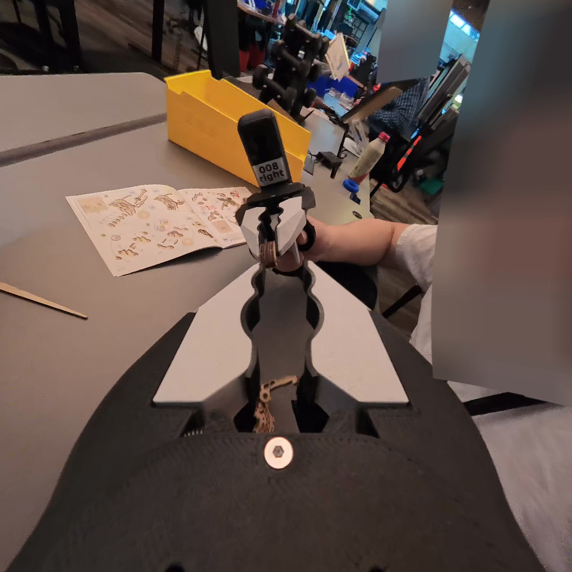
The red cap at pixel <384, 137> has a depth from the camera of 86.1 centimetres.
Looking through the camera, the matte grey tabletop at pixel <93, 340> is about 22.9 centimetres away.
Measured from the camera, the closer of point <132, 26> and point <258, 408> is point <258, 408>.
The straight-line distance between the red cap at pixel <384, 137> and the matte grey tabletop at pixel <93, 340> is 101.4 centimetres.
